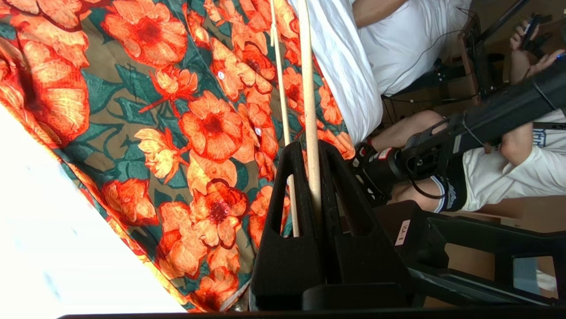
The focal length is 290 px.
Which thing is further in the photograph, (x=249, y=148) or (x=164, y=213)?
(x=249, y=148)

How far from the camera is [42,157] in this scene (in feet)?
0.913

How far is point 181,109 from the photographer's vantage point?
386 mm

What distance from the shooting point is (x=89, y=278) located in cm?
29.1

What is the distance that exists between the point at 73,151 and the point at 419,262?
1.247ft

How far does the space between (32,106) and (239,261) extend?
313 millimetres

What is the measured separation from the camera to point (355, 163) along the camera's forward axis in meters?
0.687

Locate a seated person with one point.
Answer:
(508, 145)

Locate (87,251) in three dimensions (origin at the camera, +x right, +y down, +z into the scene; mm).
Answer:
(-204, 91, 293)

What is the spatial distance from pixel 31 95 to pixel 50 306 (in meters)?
0.204

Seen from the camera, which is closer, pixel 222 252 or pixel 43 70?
pixel 43 70

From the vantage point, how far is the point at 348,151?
0.636 m

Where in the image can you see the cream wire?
[308, 89]

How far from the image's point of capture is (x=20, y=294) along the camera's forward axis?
0.829 feet

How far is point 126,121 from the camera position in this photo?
0.338 meters

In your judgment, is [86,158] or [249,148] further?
[249,148]

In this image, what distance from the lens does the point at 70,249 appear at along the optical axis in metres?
0.283

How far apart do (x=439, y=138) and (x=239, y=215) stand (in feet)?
1.410

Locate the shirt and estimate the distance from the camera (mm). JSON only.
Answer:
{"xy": [199, 123], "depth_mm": 400}

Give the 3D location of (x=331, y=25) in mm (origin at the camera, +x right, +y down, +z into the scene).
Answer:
(117, -337, 689)
